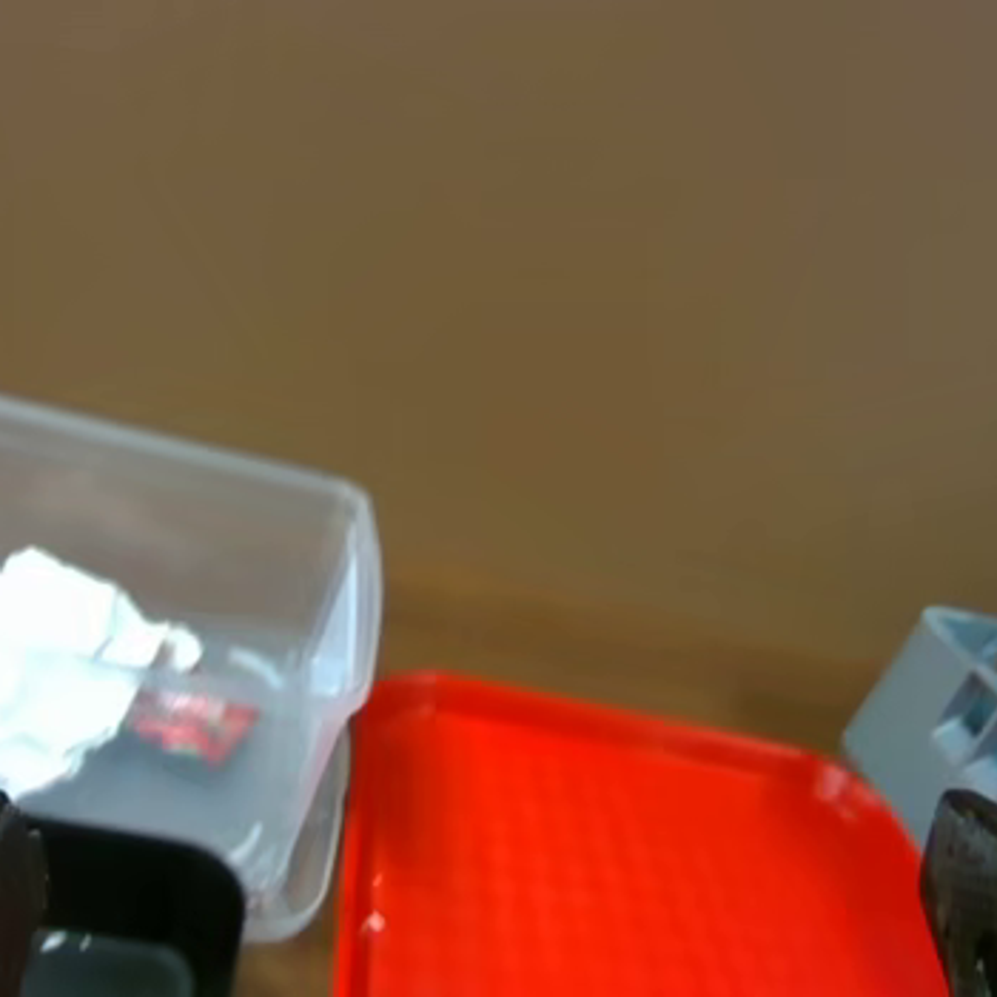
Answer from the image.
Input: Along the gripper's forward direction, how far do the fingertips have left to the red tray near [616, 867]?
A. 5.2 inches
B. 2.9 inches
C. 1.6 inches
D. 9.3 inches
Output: D.
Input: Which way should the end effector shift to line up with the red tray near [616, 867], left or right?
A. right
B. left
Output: A.
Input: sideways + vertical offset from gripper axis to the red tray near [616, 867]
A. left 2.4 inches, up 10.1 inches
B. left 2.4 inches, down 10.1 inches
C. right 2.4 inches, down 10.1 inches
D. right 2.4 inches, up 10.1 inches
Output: C.
